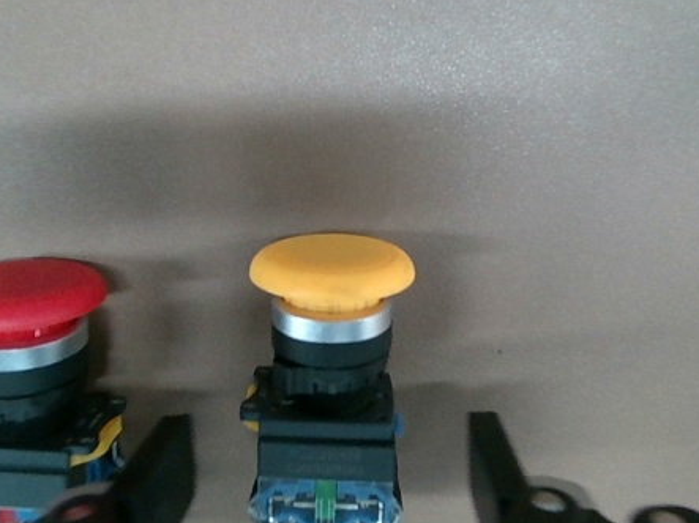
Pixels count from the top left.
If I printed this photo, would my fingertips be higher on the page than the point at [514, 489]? Yes
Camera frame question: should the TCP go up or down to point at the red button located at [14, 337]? Up
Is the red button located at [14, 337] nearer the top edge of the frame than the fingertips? Yes
